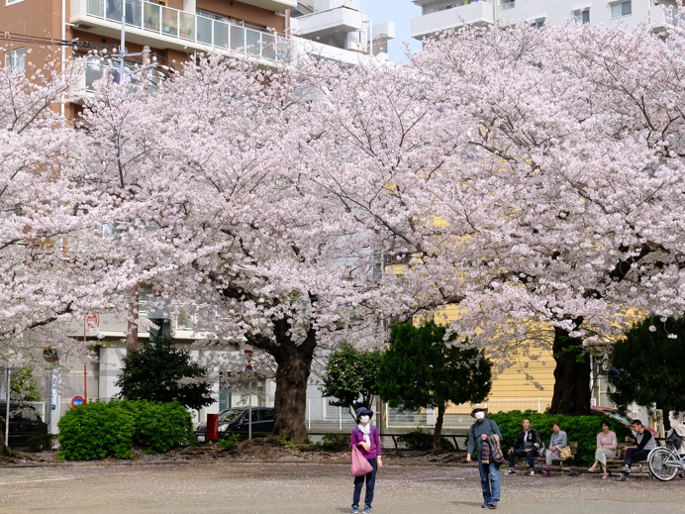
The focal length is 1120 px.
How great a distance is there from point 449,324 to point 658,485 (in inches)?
295

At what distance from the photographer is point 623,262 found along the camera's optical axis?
24599mm

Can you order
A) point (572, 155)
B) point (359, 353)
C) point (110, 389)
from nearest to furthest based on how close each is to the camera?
point (572, 155), point (359, 353), point (110, 389)

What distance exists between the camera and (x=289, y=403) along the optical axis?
3040cm

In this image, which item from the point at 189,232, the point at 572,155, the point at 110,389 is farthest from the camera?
the point at 110,389

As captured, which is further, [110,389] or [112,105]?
[110,389]

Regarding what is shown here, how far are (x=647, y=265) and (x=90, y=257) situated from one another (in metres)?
13.2

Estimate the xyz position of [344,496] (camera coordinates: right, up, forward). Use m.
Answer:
(0.04, -3.98, 18.64)

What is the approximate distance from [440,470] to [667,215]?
7767 mm

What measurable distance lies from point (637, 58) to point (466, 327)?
6.95 metres

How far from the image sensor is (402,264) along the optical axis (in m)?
28.3

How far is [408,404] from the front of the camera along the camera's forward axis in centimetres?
2886

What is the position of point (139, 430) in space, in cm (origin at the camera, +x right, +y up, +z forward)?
(-542, -461, 2986)

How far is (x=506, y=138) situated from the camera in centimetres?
2535

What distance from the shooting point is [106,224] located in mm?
27647

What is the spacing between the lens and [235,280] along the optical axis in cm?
2921

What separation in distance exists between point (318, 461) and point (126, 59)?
65.1 ft

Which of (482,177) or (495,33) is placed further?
(495,33)

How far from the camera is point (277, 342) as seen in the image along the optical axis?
3033cm

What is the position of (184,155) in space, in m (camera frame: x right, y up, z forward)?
(-3.85, 2.46, 27.22)

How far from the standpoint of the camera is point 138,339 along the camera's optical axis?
4169cm

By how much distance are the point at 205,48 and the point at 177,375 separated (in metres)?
15.6
